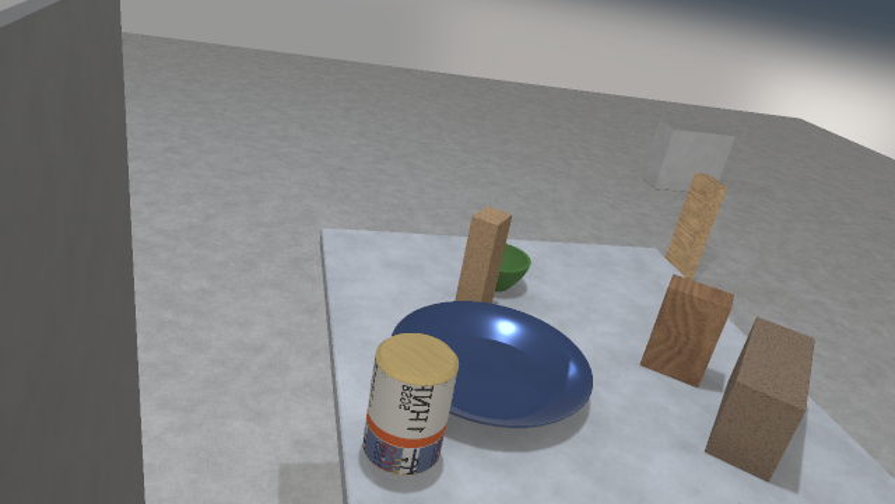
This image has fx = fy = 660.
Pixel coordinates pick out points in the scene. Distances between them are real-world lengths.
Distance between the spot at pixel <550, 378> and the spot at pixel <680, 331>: 6.6in
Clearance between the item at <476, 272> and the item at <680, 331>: 8.1in
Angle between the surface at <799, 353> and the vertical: 90°
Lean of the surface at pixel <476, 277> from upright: 0°
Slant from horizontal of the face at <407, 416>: 90°
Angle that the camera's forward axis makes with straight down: 64°
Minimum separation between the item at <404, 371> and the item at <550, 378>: 0.3in
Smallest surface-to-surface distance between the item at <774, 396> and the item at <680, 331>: 1.1in
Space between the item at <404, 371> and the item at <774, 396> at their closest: 11.3in
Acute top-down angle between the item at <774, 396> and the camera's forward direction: 26°
